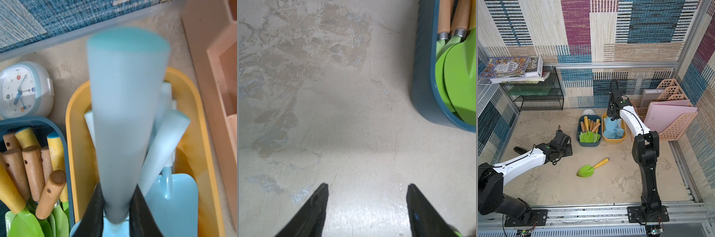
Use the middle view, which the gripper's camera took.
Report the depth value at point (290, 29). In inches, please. 7.2 inches.
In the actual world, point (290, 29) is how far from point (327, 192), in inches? 7.6 inches.
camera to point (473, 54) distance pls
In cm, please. 14.8 centimetres.
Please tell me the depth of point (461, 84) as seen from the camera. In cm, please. 15.4 centimetres.
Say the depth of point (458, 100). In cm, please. 15.3 centimetres.
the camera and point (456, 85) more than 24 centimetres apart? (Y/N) N.
